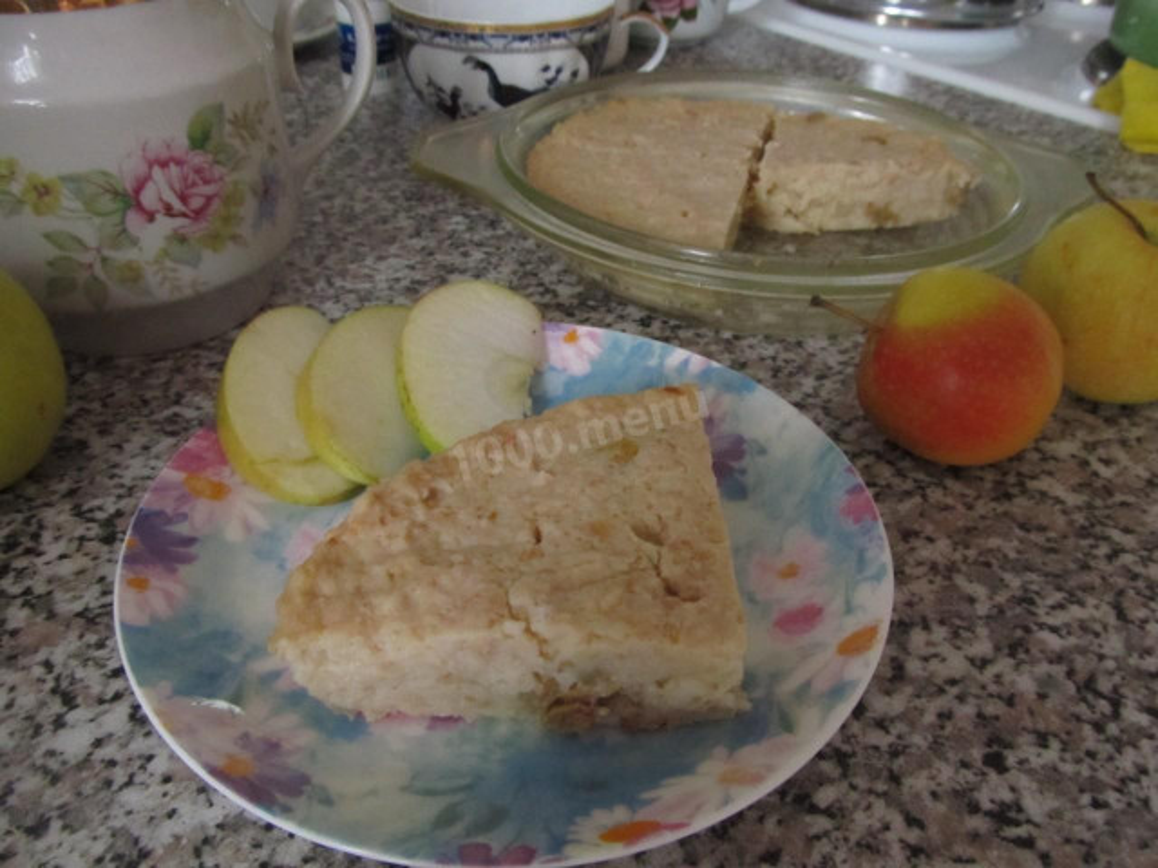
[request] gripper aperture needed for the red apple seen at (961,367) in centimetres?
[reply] Roughly 6.5 centimeters.
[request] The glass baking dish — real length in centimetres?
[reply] Estimated 27.2 centimeters.
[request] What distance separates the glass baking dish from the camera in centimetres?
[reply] Roughly 45.5 centimeters.
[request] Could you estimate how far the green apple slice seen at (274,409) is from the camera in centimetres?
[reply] I'd say 37.9 centimeters.
